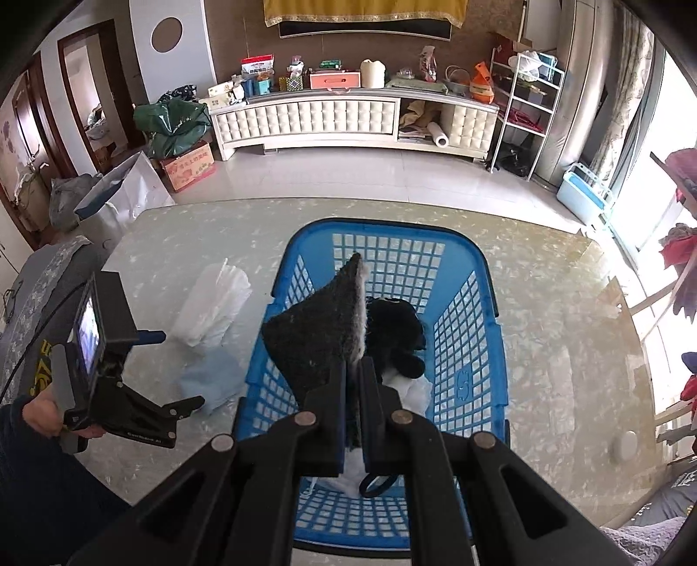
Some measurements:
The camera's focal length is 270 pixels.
[request] Point to any counter, then give the depth in cm.
[reply] (x=549, y=305), 33.8cm
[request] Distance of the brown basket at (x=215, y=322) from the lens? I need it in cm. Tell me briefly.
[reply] I don't see any brown basket in this image.
[request] Which is the closer of the two, the surface at (x=408, y=100) or the blue basket at (x=475, y=270)? Answer in a sentence.
[reply] Between the surface at (x=408, y=100) and the blue basket at (x=475, y=270), the one more in the foreground is the blue basket at (x=475, y=270).
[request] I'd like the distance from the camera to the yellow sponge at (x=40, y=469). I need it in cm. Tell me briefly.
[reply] I can't find the yellow sponge in this picture.
